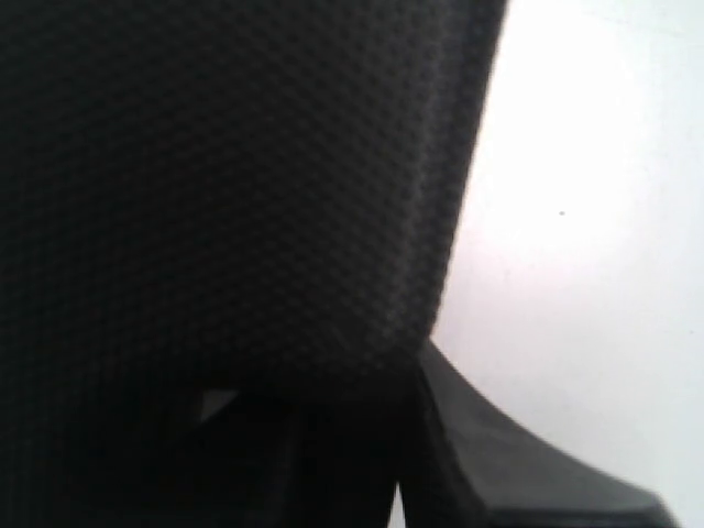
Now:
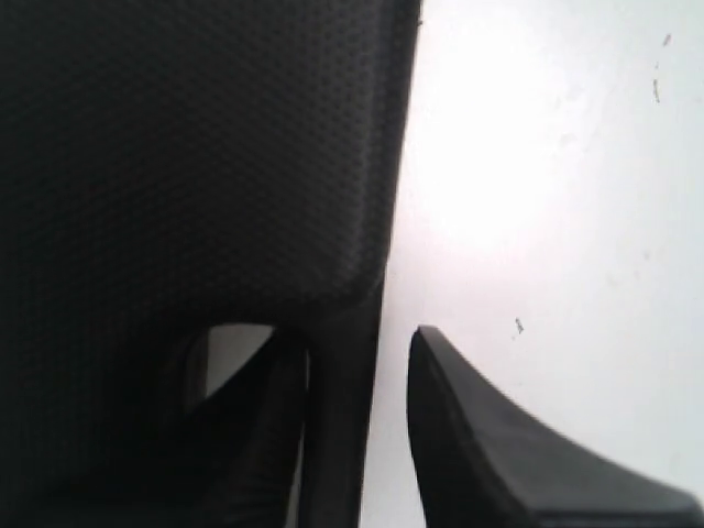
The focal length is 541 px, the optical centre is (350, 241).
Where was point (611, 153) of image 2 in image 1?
out of view
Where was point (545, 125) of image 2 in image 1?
out of view
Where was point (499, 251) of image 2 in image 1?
out of view
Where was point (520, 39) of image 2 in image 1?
out of view
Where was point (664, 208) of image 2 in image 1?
out of view
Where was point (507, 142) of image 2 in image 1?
out of view
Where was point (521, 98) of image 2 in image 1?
out of view
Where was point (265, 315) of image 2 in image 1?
moved
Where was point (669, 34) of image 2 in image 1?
out of view
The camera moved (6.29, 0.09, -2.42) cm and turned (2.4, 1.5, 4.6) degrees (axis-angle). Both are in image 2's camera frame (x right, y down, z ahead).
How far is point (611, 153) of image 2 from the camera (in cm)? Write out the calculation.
Same point in image 1: out of view, so can't triangulate
Depth by eye ≈ 15.4 cm
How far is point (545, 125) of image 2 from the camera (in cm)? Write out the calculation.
Same point in image 1: out of view, so can't triangulate
Depth by eye ≈ 15.1 cm
